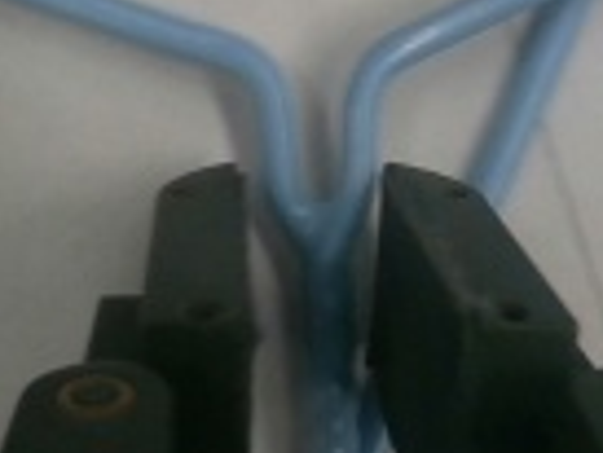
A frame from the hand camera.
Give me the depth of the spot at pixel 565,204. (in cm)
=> 11.9 cm from the camera.
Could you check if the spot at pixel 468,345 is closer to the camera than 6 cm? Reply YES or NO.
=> NO
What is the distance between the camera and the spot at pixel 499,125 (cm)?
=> Around 11.7 cm.
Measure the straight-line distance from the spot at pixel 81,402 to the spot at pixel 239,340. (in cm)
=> It comes to 1.3 cm.
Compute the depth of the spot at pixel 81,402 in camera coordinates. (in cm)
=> Roughly 6.8 cm from the viewpoint.
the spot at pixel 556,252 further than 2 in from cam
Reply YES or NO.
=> YES
